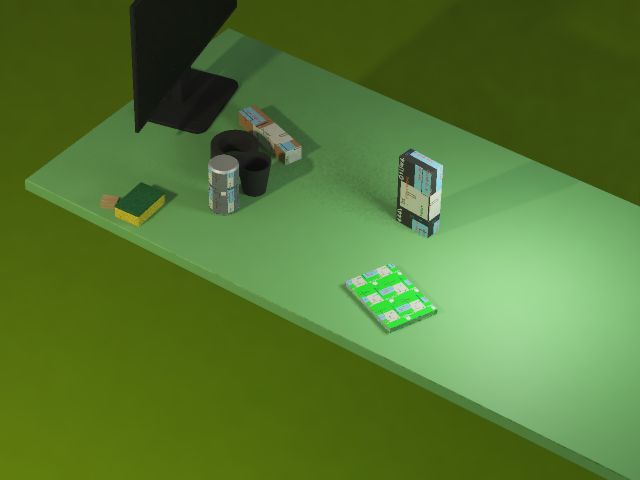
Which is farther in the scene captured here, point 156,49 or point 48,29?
point 48,29

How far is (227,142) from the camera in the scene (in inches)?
198.73

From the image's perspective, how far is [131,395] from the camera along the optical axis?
17.938 ft

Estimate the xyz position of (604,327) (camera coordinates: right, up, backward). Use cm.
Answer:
(58.5, -18.0, -463.5)

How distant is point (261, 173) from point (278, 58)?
53.5 cm

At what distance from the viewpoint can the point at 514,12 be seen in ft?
22.16

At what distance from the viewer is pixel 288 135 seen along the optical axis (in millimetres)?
5056

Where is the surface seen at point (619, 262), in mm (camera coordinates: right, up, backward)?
(637, -48, -4793)

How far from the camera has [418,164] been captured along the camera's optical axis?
4753mm

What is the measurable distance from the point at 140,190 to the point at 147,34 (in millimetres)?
339

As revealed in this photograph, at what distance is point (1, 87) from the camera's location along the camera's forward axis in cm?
642.5

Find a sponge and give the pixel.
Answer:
[139, 204]

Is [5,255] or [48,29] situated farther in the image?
[48,29]

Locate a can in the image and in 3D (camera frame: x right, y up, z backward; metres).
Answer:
[223, 184], at (-0.207, 0.119, -4.834)

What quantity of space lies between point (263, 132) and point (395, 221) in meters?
0.40

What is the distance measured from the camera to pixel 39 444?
533.5 cm

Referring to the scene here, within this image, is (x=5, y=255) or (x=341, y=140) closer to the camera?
(x=341, y=140)

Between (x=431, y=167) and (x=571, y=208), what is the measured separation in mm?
375

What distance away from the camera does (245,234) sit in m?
4.84
